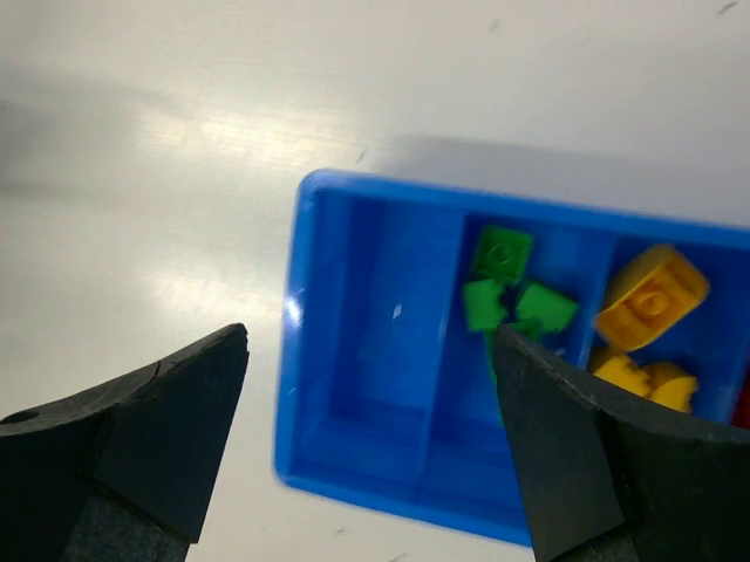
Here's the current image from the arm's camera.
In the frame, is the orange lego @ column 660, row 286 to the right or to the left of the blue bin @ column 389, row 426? Right.
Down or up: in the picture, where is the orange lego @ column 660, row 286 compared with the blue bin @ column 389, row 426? Up.
